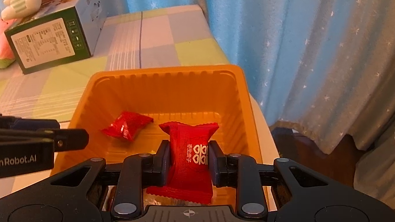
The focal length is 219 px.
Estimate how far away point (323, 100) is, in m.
0.895
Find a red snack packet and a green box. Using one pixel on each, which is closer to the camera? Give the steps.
Red snack packet: at (127, 125), depth ≈ 27.0 cm
Green box: at (53, 40), depth ≈ 40.0 cm
Depths: 27.0 < 40.0
Closer: red snack packet
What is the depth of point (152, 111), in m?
0.320
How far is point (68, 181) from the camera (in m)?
0.071
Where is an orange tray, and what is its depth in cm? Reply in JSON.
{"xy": [160, 71], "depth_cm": 29.1}
